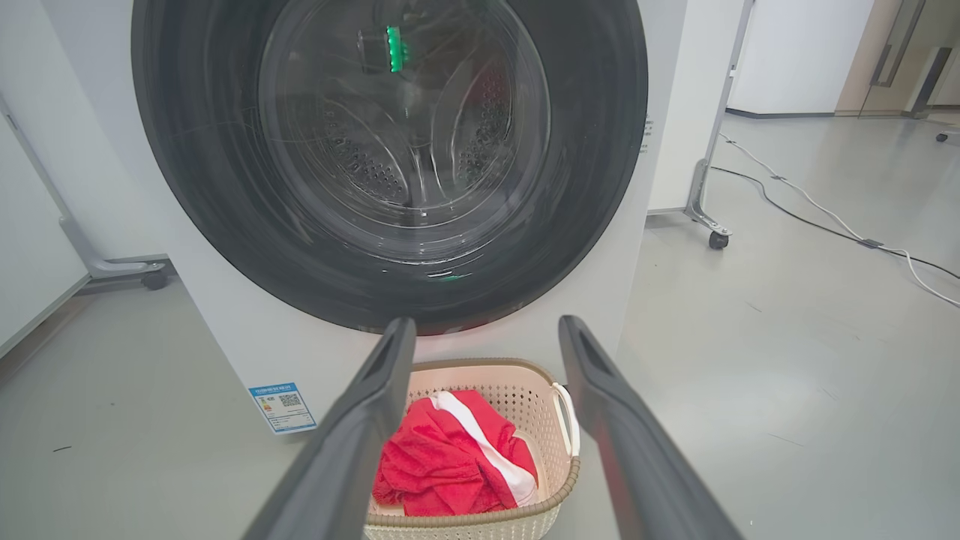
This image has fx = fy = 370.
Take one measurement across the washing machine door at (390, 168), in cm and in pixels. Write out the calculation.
True size ≈ 46.6 cm
Endpoints: (160, 168), (632, 168)
Size in pixels = 632 - 160 = 472 px
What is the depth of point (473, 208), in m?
0.478
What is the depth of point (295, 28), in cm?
34.0
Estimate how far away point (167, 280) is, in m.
1.069
